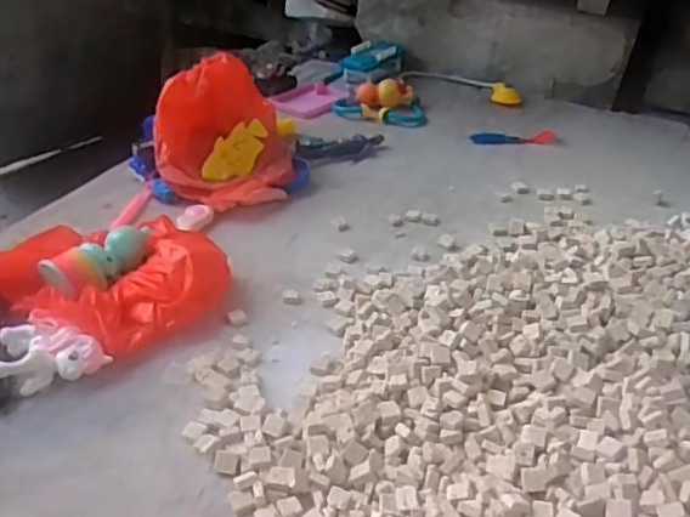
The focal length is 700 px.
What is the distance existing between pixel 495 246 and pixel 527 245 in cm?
3.6

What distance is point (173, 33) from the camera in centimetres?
144.3

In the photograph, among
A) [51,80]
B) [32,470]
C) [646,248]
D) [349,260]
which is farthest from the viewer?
[51,80]

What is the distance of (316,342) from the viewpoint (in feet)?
2.098

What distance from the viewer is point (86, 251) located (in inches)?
26.77

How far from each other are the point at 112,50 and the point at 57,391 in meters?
1.226

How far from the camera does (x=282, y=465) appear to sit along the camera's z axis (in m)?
0.510

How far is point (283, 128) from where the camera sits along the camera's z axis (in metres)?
1.010

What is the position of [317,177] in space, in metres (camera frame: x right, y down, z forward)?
(-0.035, -0.103, 0.897)

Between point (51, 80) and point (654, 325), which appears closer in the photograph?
point (654, 325)

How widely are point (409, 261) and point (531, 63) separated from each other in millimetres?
572

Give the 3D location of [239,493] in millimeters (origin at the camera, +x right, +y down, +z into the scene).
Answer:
(-75, 167, 499)

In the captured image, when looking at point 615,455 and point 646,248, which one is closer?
point 615,455

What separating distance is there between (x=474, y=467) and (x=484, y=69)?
84.9 cm

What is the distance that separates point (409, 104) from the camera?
1088 mm

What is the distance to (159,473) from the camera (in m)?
0.520

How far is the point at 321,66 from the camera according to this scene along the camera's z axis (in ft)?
4.091

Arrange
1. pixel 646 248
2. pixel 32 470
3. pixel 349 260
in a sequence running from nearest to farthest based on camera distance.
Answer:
pixel 32 470 → pixel 646 248 → pixel 349 260

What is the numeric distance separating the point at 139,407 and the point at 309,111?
0.625 metres

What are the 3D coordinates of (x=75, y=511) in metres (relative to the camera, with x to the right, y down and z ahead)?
(-0.188, 0.177, 0.491)

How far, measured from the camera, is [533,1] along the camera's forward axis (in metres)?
1.144

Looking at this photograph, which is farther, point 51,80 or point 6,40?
point 51,80

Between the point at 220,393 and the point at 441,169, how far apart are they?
48.2 cm
